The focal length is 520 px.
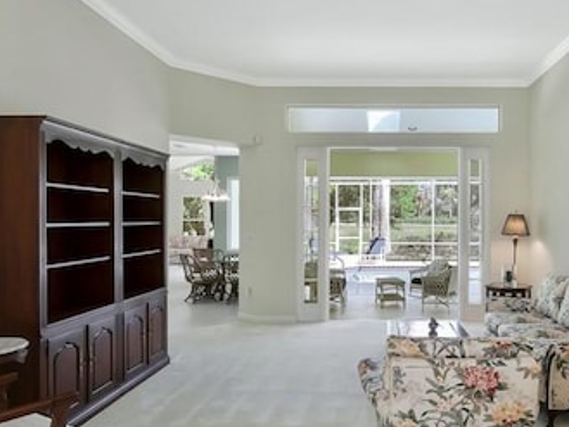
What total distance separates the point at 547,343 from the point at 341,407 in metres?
1.65

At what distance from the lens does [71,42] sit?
4.80 m

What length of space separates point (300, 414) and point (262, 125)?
4.50 m

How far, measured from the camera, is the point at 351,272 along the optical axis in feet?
38.3

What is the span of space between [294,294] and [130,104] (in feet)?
10.7

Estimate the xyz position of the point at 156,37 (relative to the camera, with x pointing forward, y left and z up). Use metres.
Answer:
(6.03, 1.33, 1.91)

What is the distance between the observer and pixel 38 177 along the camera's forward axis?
364cm

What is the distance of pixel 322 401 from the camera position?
4177 mm

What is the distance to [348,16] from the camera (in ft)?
16.2

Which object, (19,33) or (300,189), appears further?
(300,189)

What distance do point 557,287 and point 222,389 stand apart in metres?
3.31

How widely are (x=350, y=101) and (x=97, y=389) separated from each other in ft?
15.7

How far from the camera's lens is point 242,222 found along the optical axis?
7573 mm

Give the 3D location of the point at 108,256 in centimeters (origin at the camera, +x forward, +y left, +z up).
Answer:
(465, 142, -36)

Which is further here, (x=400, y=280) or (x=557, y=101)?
(x=400, y=280)

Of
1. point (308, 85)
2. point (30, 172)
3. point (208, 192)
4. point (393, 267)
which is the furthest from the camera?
point (208, 192)

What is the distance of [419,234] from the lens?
41.1ft

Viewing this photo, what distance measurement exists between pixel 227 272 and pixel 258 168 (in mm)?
2830

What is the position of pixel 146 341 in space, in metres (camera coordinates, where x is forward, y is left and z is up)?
(5.13, 1.24, -1.20)

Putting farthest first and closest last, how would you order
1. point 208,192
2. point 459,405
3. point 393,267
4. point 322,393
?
point 208,192
point 393,267
point 322,393
point 459,405

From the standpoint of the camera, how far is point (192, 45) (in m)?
6.23

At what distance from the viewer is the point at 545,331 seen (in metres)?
4.08

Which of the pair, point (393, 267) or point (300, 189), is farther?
point (393, 267)
